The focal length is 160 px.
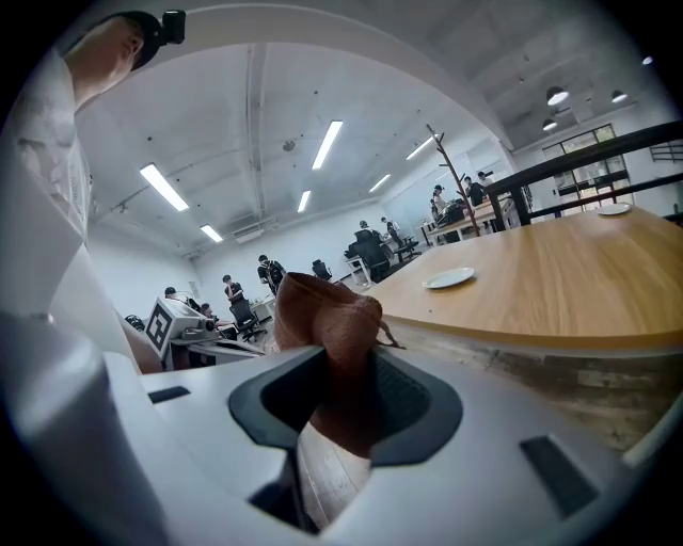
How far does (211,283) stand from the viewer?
436.1cm

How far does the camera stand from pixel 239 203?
3.682 metres

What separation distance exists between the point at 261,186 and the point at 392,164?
4671mm

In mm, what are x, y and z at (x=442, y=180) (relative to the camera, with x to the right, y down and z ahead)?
(3204, -2933, 4516)

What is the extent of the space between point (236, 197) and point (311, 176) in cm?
219.7

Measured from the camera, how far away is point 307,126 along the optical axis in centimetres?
250.0

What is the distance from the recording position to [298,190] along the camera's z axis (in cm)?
474.0

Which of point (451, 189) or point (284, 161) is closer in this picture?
point (284, 161)

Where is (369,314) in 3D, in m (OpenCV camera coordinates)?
(0.015, 0.031, 0.103)

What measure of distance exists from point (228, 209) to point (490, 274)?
519.9cm

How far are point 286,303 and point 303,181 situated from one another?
5.213 m

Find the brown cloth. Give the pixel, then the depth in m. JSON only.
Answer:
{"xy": [326, 321], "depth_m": 0.107}

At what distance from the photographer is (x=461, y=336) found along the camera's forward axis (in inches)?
10.71

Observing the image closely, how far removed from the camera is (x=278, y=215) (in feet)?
16.840

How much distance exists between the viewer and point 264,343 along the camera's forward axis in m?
2.870

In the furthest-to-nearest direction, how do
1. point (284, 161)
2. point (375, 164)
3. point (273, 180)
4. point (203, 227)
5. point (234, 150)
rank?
point (375, 164), point (273, 180), point (284, 161), point (203, 227), point (234, 150)

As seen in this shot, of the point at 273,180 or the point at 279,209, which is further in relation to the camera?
the point at 279,209

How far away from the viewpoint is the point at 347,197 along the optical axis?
5.911m
